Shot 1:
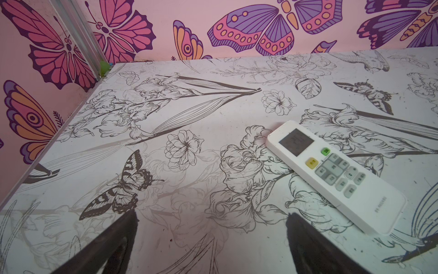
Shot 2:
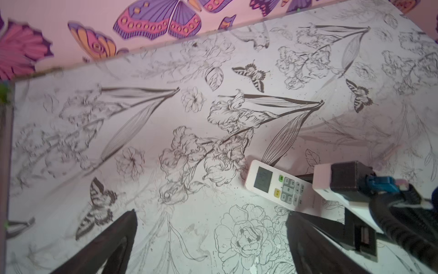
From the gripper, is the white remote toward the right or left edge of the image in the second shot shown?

right

